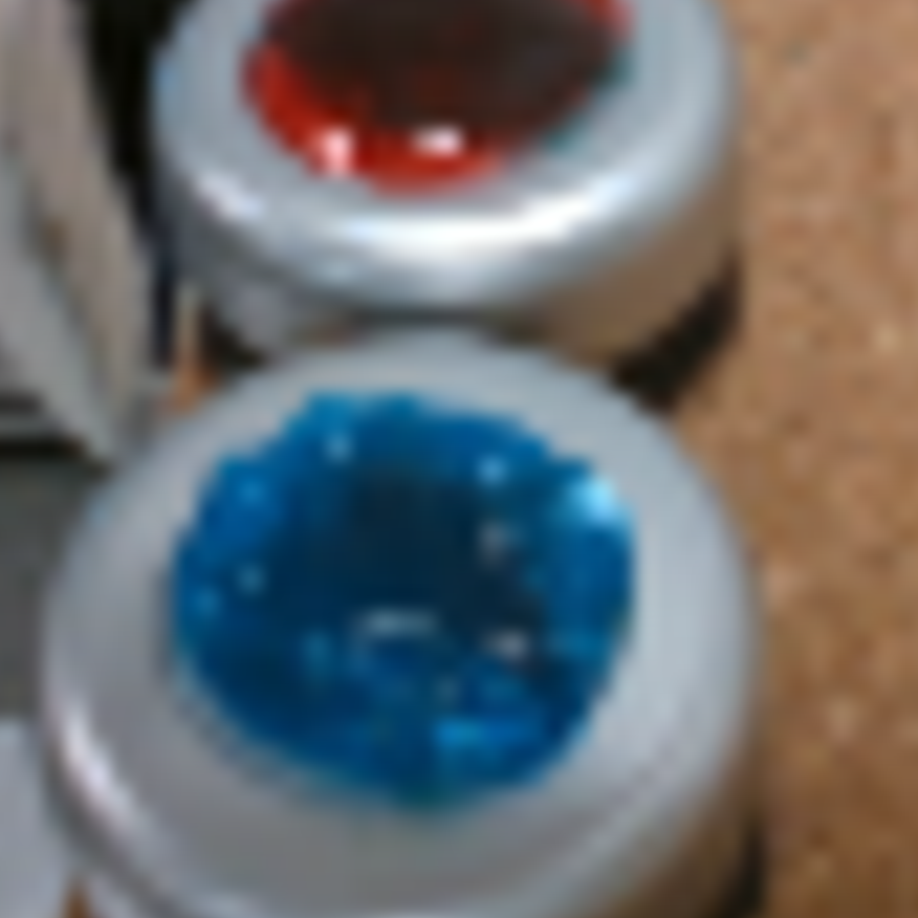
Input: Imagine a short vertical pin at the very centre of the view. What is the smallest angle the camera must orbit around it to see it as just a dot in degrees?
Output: 39°
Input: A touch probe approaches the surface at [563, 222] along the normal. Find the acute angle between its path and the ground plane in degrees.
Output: 53°
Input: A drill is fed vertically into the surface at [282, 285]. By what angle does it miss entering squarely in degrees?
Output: 84°
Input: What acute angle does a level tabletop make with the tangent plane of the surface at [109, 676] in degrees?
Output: 8°
